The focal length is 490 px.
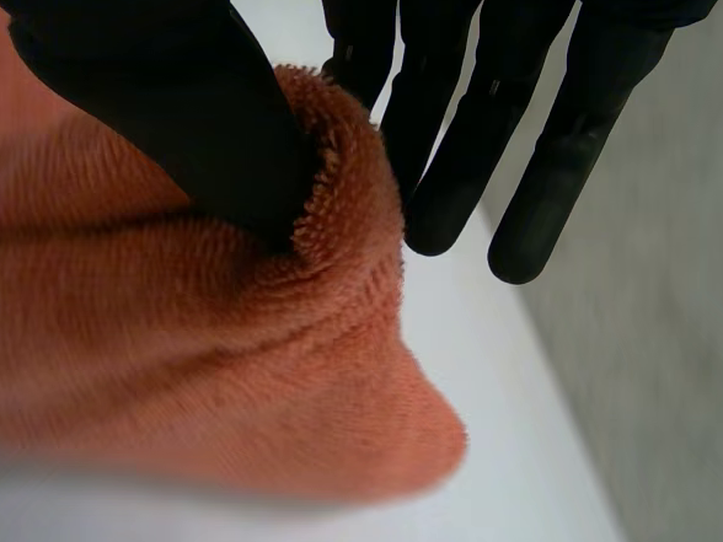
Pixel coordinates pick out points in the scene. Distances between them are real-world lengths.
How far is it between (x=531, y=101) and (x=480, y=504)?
506 millimetres

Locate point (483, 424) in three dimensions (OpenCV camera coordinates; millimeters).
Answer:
(99, 124, 391)

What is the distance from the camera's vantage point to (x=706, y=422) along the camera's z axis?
0.530 metres

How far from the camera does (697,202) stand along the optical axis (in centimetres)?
53.3

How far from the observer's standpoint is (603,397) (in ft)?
1.925

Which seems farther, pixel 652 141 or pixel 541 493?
pixel 652 141

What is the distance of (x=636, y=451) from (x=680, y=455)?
45mm

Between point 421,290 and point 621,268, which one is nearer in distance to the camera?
point 421,290

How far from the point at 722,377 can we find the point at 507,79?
0.558 meters

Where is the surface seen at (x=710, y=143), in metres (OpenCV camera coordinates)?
(0.387, -0.142, 0.526)

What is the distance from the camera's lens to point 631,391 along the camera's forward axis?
570mm

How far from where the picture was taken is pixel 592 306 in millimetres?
593

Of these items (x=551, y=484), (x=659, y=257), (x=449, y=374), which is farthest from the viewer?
(x=659, y=257)

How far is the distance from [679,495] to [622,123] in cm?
43.8

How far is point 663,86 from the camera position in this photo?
550 mm

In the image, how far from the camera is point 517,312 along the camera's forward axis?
1.996ft

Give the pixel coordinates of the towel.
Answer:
(202,369)

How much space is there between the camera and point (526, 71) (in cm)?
12.7
